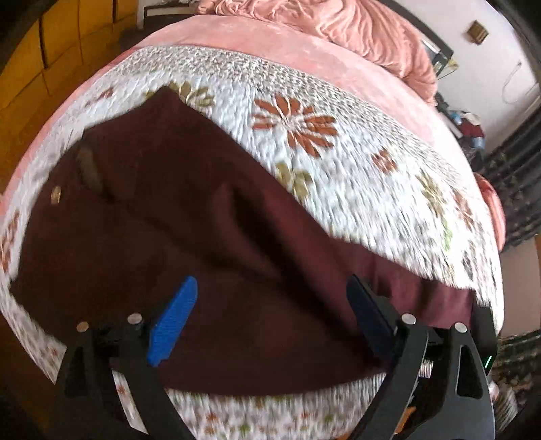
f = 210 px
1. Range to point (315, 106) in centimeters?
37.9 cm
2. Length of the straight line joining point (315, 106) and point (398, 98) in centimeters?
60.6 cm
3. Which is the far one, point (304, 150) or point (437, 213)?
point (437, 213)
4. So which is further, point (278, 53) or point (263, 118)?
point (278, 53)
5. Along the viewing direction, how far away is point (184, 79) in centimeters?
30.4 cm
